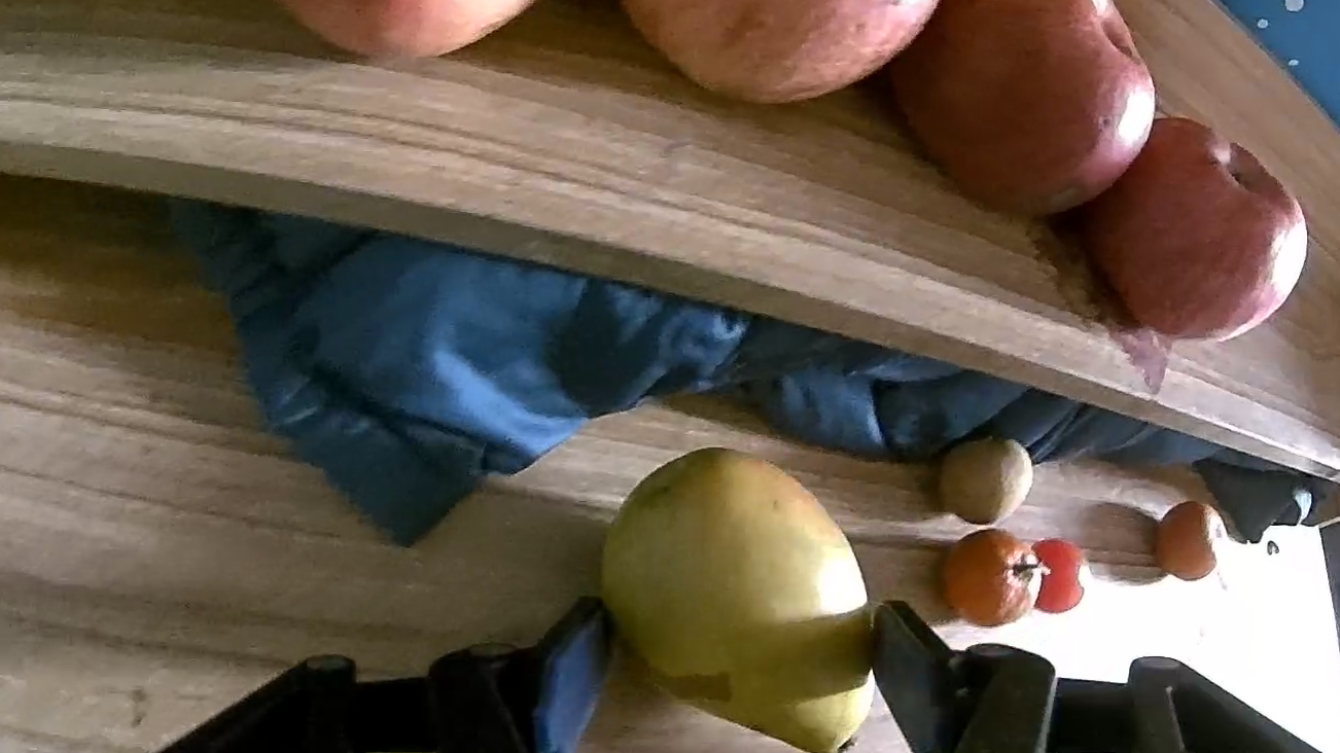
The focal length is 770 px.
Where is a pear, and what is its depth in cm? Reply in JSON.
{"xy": [732, 580], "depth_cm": 13.3}
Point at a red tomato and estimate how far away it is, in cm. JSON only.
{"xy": [1069, 571], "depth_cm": 22.5}
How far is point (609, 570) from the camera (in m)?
0.147
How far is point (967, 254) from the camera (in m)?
0.176
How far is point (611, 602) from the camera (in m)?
0.147
